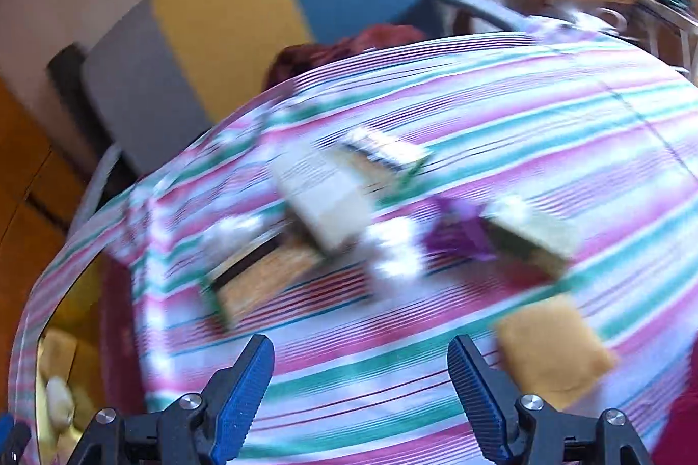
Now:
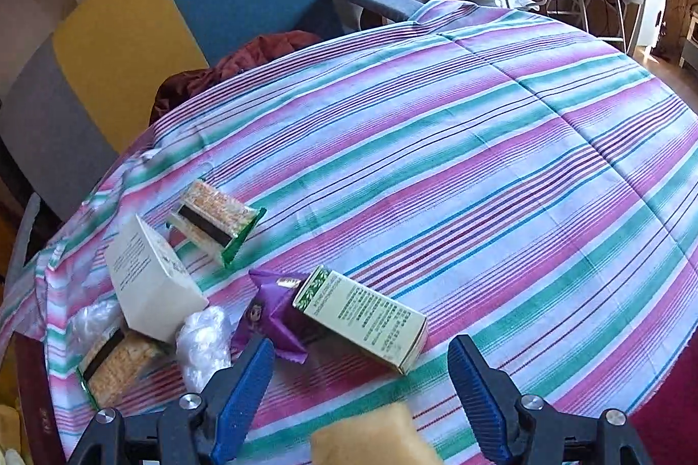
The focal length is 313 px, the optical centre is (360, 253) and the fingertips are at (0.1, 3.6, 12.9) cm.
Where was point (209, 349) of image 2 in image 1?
[401, 245]
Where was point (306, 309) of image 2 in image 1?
[498, 218]
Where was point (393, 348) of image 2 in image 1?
[570, 248]
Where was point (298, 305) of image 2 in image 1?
[487, 217]
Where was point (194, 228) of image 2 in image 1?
[361, 161]
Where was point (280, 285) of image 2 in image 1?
[468, 203]
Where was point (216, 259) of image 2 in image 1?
[387, 187]
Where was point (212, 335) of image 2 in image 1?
[403, 235]
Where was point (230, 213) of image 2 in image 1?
[400, 151]
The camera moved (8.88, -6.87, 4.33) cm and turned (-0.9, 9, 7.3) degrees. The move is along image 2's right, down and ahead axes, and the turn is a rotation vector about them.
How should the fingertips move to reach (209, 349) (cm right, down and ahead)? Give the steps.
Match in image 1: (401, 245)
Lens distortion: too large to triangulate
Depth by eye: about 16.9 cm
Right of the camera: about -9.2 cm
Down from the camera: about 5.8 cm
From the fingertips = (right, down, depth) - fingertips = (-9.2, 5.8, 16.9) - (0.1, 3.6, 12.9) = (-9.3, 2.2, 4.0) cm
Is that point where the fingertips would close? no
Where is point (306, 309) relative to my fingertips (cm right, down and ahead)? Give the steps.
Match in image 1: (498, 218)
Lens distortion: too large to triangulate
Depth by eye: about 17.1 cm
Right of the camera = (x - centre x) * depth / focal length = (306 - 360) * 17.1 / 313 = -3.0 cm
Down from the camera = (y - centre y) * depth / focal length = (309 - 253) * 17.1 / 313 = 3.1 cm
From the fingertips = (right, down, depth) - fingertips = (-3.0, 3.1, 17.1) - (0.1, 3.6, 12.9) = (-3.1, -0.5, 4.2) cm
Is that point where the fingertips would close? no
